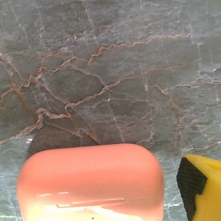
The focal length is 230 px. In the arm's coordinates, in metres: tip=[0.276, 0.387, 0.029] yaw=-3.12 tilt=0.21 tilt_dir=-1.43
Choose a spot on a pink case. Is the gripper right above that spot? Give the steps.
Pink case: at (90, 171)
Where the gripper would land: (82, 164)
Gap right in the image: about 0.003 m
Gap up in the image: about 0.002 m
Image right, in the arm's axes = (cos(yaw), sin(yaw)) = (cos(-3.12), sin(-3.12)) = (-1.000, -0.022)
Image up, in the arm's axes = (-sin(yaw), cos(yaw)) = (0.022, -1.000)
Move = gap right * image right + gap up * image up = 0.003 * (-1.000, -0.022) + 0.002 * (0.022, -1.000) = (-0.003, -0.002) m
Target = tip + move = (0.276, 0.387) + (-0.003, -0.002) = (0.273, 0.385) m
Distance to move = sqrt((-0.003)^2 + (-0.002)^2) = 0.004 m
Lined up (within 0.02 m)? 0.004 < 0.02, so yes
